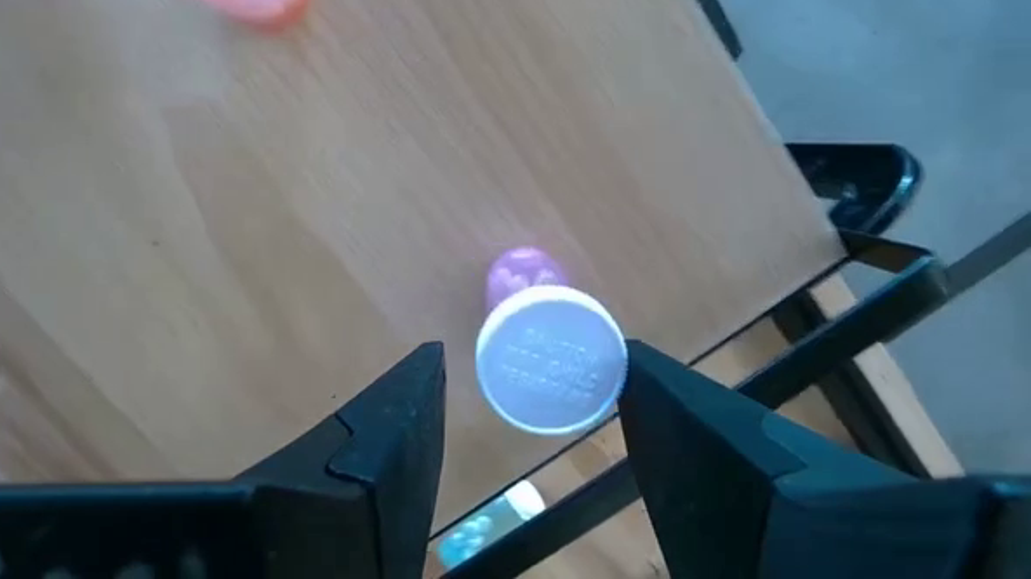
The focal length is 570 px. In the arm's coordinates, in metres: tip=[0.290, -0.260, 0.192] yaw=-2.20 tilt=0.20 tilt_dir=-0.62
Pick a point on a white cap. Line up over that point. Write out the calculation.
White cap: pixel (550, 346)
Where the gripper would land: (540, 362)
Gap right in the picture ~ 0.001 m
Gap up in the picture ~ 0.007 m
Picture right, in the arm's axes = (cos(yaw), sin(yaw)) = (cos(-2.20), sin(-2.20)) = (-0.589, -0.808)
Picture up, in the arm's axes = (-sin(yaw), cos(yaw)) = (0.808, -0.589)
Move = gap right * picture right + gap up * picture up = 0.001 * (-0.589, -0.808) + 0.007 * (0.808, -0.589) = (0.005, -0.005) m
New position = tip + move = (0.290, -0.260) + (0.005, -0.005) = (0.295, -0.265) m
Distance to move = sqrt(0.005**2 + (-0.005)**2) = 0.007 m
Lined up already (within 0.02 m)? 0.007 < 0.02, so yes
